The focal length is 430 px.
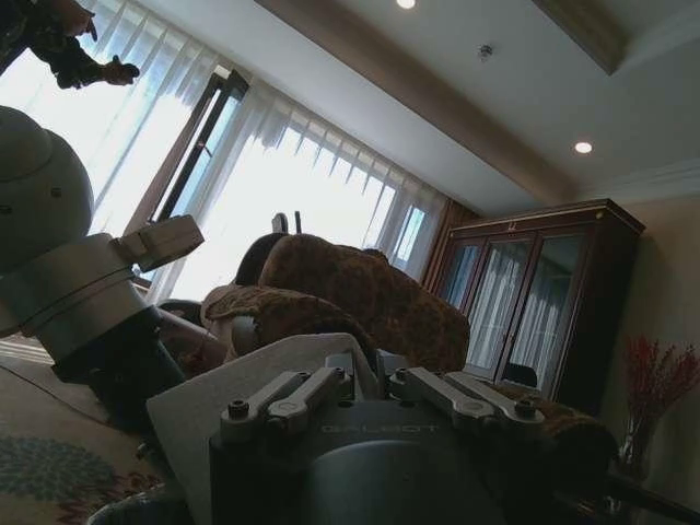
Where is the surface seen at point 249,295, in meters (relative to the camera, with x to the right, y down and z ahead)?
(-0.239, 0.076, 1.084)

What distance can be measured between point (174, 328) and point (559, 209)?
2.589m

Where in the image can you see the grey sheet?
(235, 395)

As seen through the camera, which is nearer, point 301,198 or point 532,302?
point 532,302

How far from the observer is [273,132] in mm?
3523

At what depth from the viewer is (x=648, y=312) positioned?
2609mm

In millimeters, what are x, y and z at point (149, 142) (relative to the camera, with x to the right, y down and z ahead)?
(-1434, -905, 3126)

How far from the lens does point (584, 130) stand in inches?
111.61

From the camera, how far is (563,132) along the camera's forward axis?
9.632 ft

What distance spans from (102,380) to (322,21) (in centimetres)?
285.7

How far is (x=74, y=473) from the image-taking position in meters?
1.175

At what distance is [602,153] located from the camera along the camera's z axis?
2.983 meters

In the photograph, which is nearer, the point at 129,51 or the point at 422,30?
the point at 422,30

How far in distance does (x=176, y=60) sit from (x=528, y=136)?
8.796 ft

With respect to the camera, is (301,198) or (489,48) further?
(301,198)

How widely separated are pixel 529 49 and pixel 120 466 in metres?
2.746

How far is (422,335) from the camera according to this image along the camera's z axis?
175.6cm

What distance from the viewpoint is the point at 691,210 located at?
8.658ft
